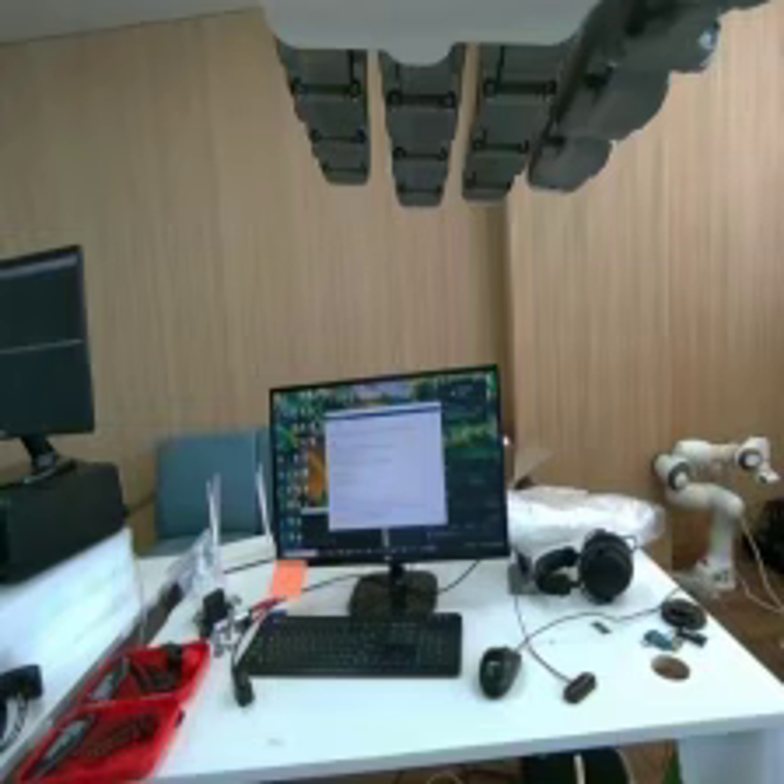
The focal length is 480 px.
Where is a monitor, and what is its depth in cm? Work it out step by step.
Location: (397, 470)
Endpoints: (273, 499), (503, 484)
Apparent size = sqrt((503 - 273)^2 + (499 - 484)^2) = 230 px
True size: about 54.2 cm
Distance = focal length * true size / apparent size = 480 * 54.2 / 230 = 113.1 cm
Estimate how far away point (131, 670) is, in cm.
95.8
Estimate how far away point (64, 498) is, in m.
1.121
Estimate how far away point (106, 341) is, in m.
2.825
